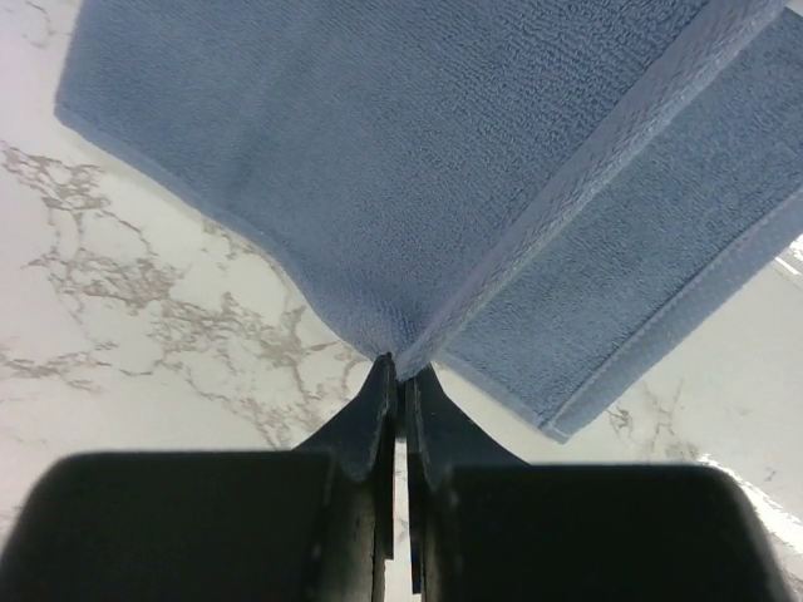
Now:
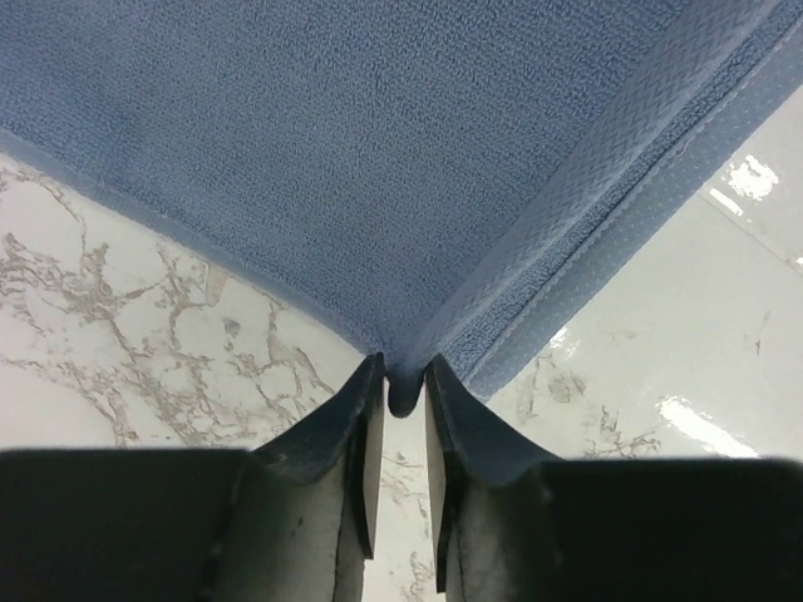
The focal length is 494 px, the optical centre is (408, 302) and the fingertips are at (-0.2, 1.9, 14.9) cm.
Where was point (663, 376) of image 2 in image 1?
[771, 450]
